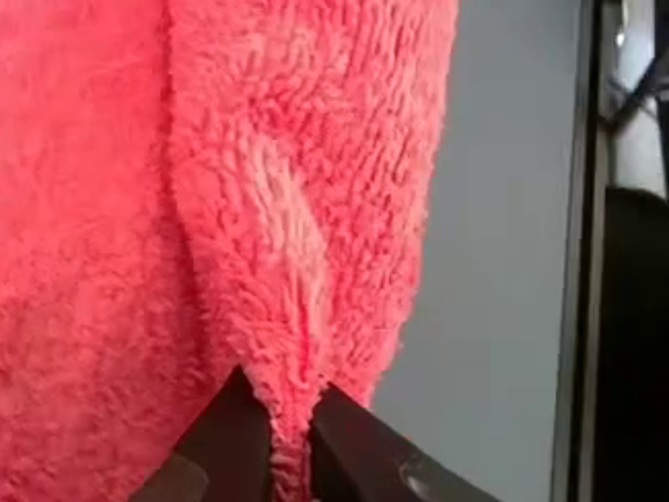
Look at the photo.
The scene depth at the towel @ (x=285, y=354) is 96 mm.
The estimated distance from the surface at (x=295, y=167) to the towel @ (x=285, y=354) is 32 mm.
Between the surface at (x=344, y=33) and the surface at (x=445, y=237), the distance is 96 mm.
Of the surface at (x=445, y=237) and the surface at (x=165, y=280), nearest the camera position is the surface at (x=165, y=280).
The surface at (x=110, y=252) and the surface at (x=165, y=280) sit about 11 mm from each other.
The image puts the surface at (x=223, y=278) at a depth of 102 mm.
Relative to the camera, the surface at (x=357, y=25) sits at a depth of 111 mm.
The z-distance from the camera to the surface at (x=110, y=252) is 112 mm.
